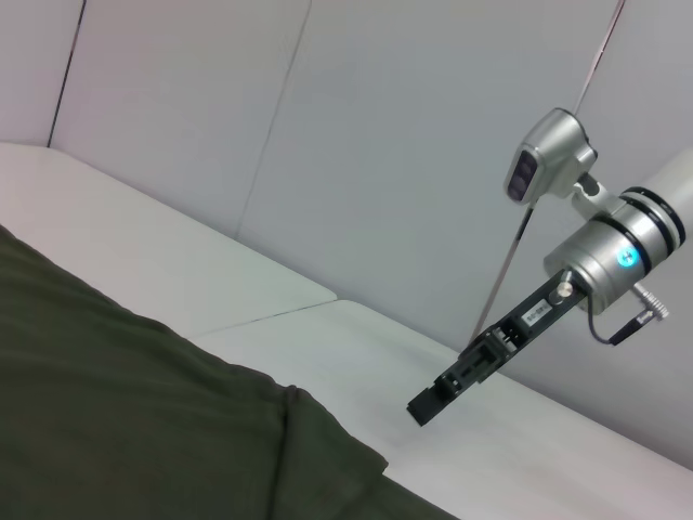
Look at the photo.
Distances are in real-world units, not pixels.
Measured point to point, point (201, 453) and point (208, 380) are eighty-nine millimetres apart.
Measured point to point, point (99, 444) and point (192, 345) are one hundred sixty-three millimetres apart.
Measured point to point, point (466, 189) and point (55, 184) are five hundred twenty-seven millimetres apart.
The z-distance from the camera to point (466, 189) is seven hundred eighty-two millimetres.
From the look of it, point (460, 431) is five hundred ninety-two millimetres from the camera.
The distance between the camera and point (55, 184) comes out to eight hundred sixty-eight millimetres.
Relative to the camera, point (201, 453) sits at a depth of four hundred seventeen millimetres.
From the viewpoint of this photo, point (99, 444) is three hundred ninety-two millimetres away.
